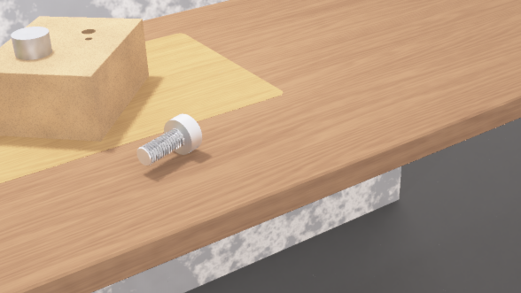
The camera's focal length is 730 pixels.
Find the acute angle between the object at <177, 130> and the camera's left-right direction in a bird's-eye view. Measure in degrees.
52
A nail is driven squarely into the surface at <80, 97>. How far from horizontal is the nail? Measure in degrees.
0
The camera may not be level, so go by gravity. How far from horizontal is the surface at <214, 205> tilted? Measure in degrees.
0
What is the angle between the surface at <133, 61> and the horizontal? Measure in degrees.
90
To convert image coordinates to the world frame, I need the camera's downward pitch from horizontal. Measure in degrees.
29
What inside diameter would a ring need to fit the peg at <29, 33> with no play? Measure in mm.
40
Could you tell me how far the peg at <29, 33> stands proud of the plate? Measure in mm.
23
